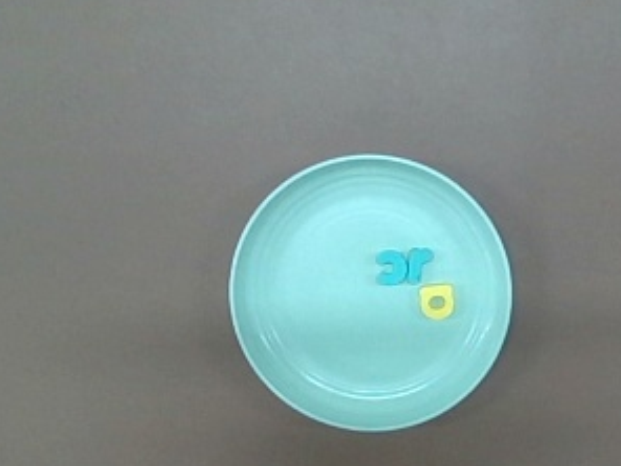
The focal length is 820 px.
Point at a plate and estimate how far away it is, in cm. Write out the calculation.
Position in the image: (372, 286)
Edges: (229, 293), (510, 293)
Apparent size = 510 − 229 = 281 px
True size ≈ 19.9 cm
Distance from the camera = focal length × true size ÷ apparent size = 820 × 19.9 ÷ 281 = 58.1 cm
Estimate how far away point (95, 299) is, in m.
0.600
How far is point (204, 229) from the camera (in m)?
0.588
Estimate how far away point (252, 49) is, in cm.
56.0
